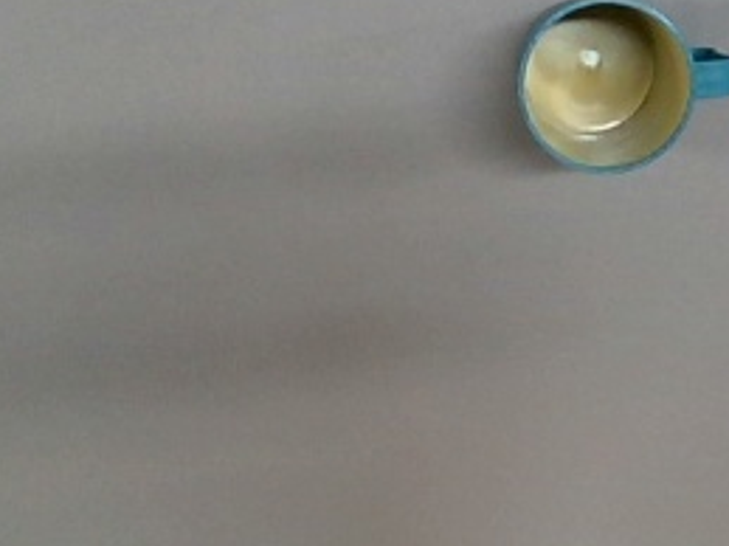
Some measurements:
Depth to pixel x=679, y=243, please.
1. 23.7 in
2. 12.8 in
1
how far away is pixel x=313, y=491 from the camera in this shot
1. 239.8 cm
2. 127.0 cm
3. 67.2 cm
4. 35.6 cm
3
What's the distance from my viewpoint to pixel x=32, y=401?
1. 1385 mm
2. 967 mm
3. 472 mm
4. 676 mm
4
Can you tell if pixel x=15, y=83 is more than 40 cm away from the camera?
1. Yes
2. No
1
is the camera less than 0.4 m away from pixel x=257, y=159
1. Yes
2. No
2
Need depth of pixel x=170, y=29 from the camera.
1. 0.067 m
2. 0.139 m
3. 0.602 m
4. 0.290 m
3
